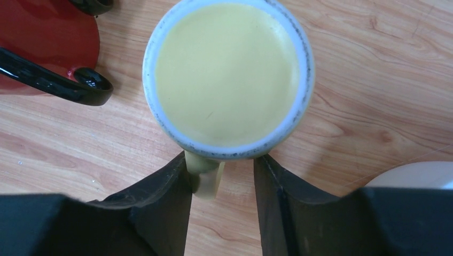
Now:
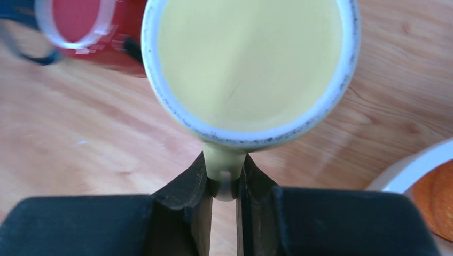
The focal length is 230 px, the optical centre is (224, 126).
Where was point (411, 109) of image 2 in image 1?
[383, 115]
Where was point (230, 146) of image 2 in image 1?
moved
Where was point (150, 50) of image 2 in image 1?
moved
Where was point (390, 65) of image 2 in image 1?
[359, 67]
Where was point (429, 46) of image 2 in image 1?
[398, 44]
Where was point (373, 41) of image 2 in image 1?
[340, 39]
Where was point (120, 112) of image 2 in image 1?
[29, 144]
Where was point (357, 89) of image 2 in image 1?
[326, 96]
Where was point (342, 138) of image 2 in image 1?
[313, 154]
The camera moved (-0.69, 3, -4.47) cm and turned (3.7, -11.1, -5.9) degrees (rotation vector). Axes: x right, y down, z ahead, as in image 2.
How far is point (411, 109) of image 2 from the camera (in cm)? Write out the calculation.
Match in image 1: (383, 115)
Lens distortion: small
Corrected for the turn = (383, 115) rotated by (-3.7, 11.1, 5.9) degrees = (460, 151)
Disparity in x = 460 − 411 = 49 px
Pixels from centre = 460 − 224 = 236 px
Depth = (focal length × move right − pixels from centre × move ahead) ÷ disparity = (230 × (-0.69) − 236 × (-4.47)) ÷ 49 = (-158.7 − (-1054.92)) ÷ 49 = 896.22 ÷ 49 = 18.3 cm
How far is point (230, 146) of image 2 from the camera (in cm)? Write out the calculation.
Match in image 1: it moved, so can't triangulate
Estimated depth ≈ 6.5 cm
